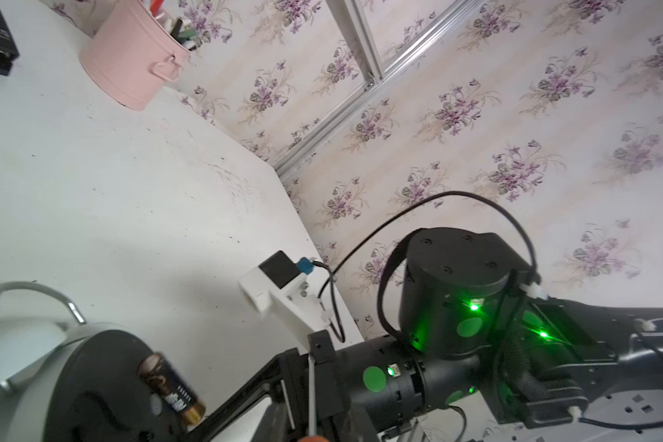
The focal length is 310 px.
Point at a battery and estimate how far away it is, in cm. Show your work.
Location: (157, 372)
Endpoints: (145, 358), (198, 422)
Size in the image = sqrt((198 - 145)**2 + (422 - 358)**2) = 83 px
True size ~ 5.3 cm
Distance from the camera = focal length * true size / size in the image = 310 * 5.3 / 83 = 19.8 cm
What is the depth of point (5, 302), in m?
0.195
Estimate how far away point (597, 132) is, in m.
0.673
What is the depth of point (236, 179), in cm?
62.5
